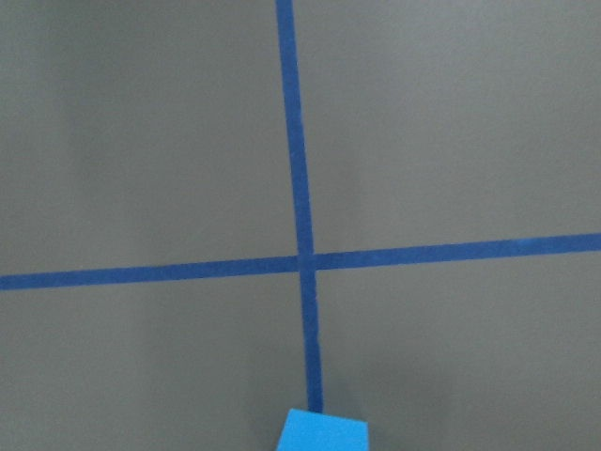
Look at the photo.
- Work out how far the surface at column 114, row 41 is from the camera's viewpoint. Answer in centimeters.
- 27.1 cm
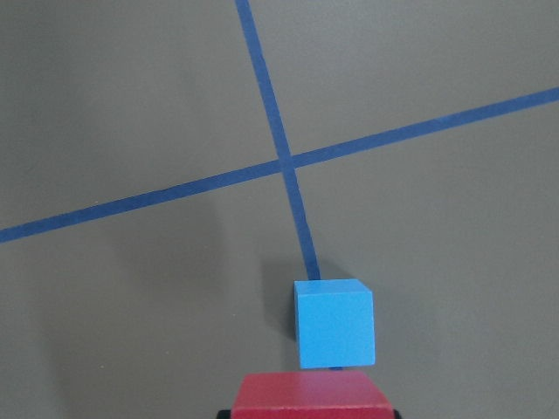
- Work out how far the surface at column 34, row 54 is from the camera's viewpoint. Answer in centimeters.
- 31.0 cm
